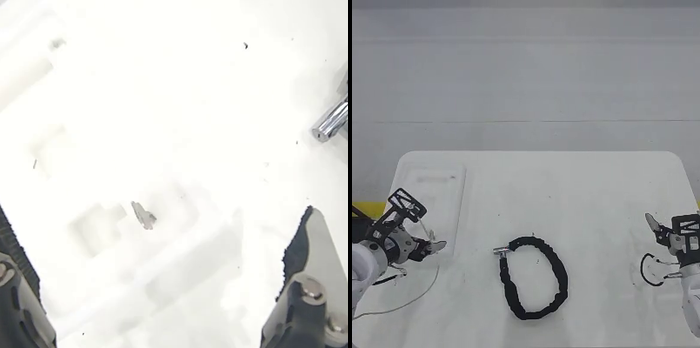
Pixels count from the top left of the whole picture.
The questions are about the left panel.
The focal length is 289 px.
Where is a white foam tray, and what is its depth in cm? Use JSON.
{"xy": [28, 113], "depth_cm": 29.3}
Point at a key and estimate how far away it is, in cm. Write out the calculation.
Position in the image: (145, 214)
Endpoints: (131, 203), (153, 226)
Size in the image = sqrt((153 - 131)**2 + (226 - 203)**2) = 32 px
Physical size ~ 2.8 cm
Depth = focal length * physical size / size in the image = 289 * 2.8 / 32 = 25.3 cm
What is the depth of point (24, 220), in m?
0.279
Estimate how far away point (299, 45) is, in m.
0.280
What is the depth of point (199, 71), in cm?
29.6
